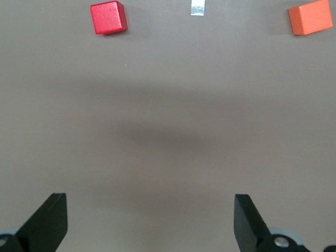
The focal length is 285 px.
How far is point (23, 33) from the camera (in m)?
0.541
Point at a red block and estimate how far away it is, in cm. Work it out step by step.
Pixel: (109, 17)
Opposite edges: (106, 1), (111, 34)
Size in pixels = sqrt((111 - 106)^2 + (34 - 1)^2) = 33 px
Physical size ≈ 5.5 cm
Distance = focal length * physical size / size in pixels = 285 * 5.5 / 33 = 47.5 cm
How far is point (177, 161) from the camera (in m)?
0.585
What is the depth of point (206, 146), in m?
0.577
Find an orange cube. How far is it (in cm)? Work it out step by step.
Pixel: (310, 15)
Opposite edges: (306, 2), (314, 32)
Size in pixels = sqrt((314 - 306)^2 + (32 - 2)^2) = 31 px
Physical size ≈ 5.2 cm
Distance = focal length * physical size / size in pixels = 285 * 5.2 / 31 = 47.8 cm
